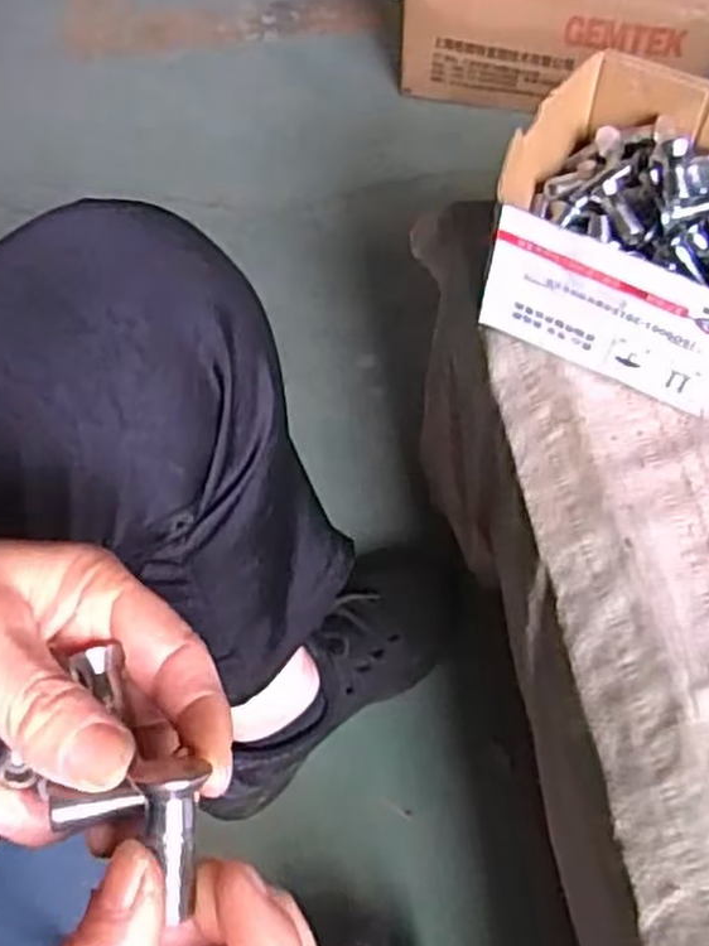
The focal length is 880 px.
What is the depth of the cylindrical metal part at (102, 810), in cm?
21.5
